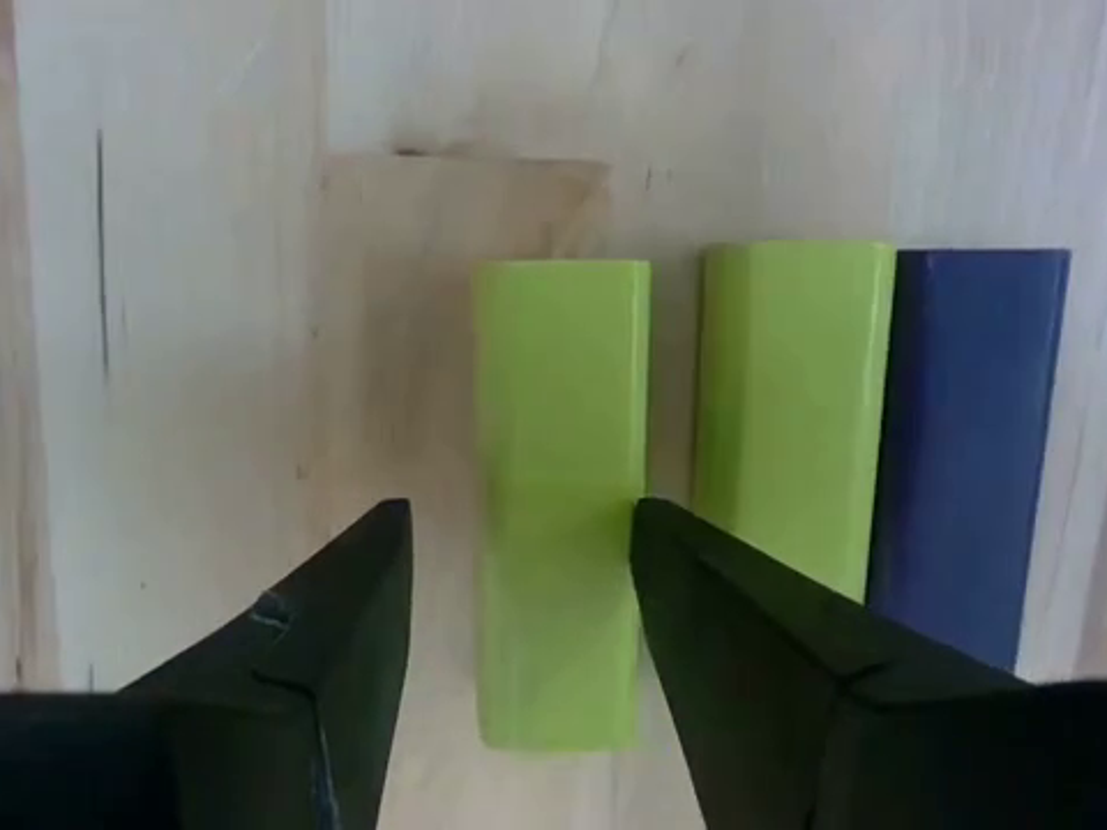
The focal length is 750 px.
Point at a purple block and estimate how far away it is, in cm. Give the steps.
Location: (969, 450)
Opposite edges: (881, 440), (1044, 461)
Size in the image = √((1044 − 881)² + (461 − 440)²) = 164 px
Physical size ≈ 2.5 cm
Depth = focal length × physical size ÷ size in the image = 750 × 2.5 ÷ 164 = 11.4 cm
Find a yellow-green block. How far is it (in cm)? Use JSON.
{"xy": [559, 496], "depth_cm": 10.3}
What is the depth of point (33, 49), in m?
0.112
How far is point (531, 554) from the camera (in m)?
0.105
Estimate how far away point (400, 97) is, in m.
0.114
